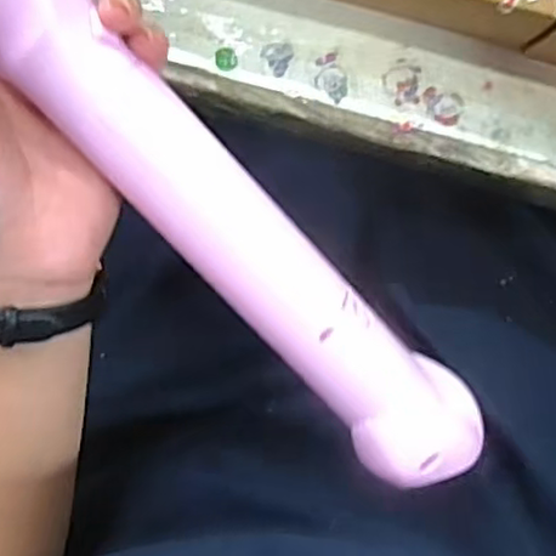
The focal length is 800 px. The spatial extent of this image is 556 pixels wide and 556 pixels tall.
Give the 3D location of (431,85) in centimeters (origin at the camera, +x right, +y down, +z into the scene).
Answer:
(6.9, -8.8, 35.7)

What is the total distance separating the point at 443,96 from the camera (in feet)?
1.173

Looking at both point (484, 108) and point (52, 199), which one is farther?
point (484, 108)

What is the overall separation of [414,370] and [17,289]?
0.152 m

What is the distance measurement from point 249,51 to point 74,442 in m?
0.187

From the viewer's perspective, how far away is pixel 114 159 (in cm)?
26.4

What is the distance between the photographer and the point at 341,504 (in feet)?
1.245

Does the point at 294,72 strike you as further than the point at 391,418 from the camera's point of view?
Yes

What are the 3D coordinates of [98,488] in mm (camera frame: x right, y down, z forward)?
(-85, 97, 387)

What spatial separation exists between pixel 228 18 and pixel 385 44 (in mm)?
73

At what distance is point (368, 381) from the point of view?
308 millimetres

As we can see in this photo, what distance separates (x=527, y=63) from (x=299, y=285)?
15.7cm

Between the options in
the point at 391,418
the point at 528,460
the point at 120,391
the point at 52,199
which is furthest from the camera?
the point at 120,391

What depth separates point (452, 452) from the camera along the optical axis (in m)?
0.321

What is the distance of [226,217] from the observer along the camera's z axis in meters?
0.282

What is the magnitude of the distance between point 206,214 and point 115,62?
0.062 meters

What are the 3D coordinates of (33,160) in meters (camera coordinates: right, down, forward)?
(-0.086, -0.041, 0.271)

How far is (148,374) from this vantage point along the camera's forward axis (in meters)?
0.494

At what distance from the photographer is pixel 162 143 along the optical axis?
268mm

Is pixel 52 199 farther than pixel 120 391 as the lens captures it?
No

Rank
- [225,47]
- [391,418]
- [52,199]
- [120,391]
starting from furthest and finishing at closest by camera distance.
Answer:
1. [120,391]
2. [225,47]
3. [391,418]
4. [52,199]

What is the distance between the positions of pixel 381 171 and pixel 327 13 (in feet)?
0.367

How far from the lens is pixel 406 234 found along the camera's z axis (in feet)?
1.469
